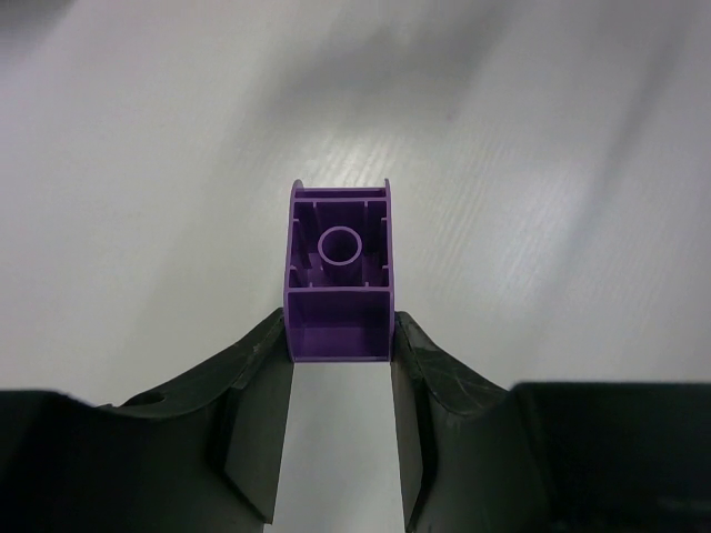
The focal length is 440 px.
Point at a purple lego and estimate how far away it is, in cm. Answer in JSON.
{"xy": [339, 310], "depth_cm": 13.4}
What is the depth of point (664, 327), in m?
0.284
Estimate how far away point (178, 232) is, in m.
0.252
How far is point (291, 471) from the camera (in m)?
0.258
